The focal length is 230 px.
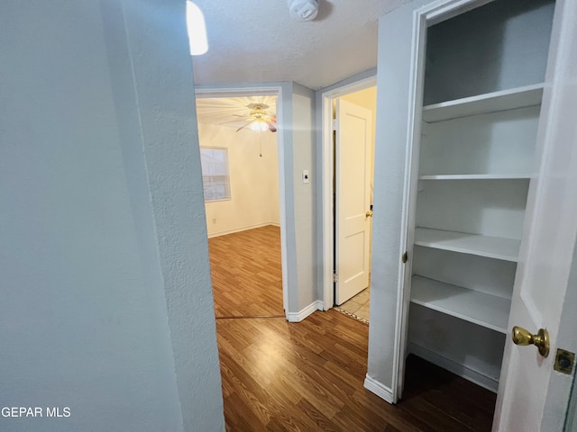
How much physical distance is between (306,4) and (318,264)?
1.91m

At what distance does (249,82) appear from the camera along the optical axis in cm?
186

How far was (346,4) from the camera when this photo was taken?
102 centimetres

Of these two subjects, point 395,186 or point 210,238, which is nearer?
point 395,186

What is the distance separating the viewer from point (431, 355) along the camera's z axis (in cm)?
166

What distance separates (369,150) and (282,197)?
3.65ft

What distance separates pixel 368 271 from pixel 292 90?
2.08 meters

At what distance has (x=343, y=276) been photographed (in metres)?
2.36

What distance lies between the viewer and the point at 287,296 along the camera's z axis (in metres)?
2.15

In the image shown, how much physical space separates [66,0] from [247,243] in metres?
4.31

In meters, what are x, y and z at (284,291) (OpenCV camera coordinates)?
(-0.04, 0.73, 2.19)

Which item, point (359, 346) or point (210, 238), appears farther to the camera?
point (210, 238)

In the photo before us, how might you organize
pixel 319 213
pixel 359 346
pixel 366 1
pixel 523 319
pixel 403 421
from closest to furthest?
pixel 523 319 < pixel 366 1 < pixel 403 421 < pixel 359 346 < pixel 319 213

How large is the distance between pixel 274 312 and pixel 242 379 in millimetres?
796

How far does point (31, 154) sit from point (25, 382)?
0.50 meters

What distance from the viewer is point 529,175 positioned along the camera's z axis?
0.94 m

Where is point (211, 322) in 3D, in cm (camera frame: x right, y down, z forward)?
(-21, 29, 61)

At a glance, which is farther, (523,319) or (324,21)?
(324,21)

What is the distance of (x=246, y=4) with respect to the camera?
3.36ft

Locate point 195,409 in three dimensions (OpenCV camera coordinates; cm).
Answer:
(-25, 52, 61)

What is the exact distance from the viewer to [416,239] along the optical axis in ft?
4.32

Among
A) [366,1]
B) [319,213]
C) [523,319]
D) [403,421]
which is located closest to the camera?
[523,319]

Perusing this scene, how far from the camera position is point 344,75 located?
1734 mm
